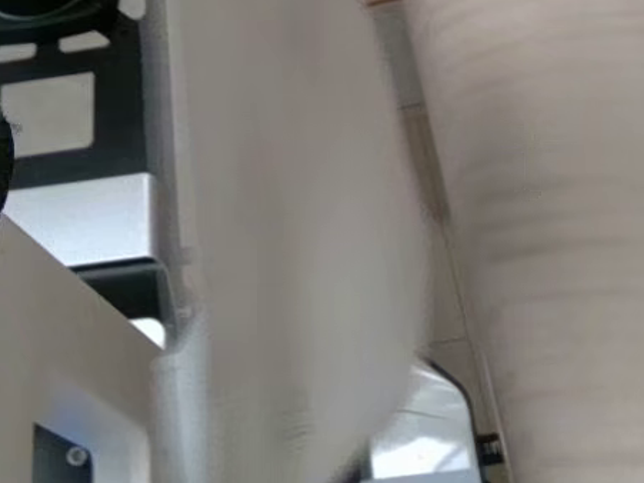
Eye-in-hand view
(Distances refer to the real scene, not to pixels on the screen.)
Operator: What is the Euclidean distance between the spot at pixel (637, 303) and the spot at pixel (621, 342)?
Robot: approximately 14 mm
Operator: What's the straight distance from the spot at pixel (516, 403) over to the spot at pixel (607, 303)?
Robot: approximately 43 mm
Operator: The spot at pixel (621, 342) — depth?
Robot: approximately 291 mm
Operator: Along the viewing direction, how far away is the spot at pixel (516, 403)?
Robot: approximately 293 mm
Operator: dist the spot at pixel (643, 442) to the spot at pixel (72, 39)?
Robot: approximately 430 mm
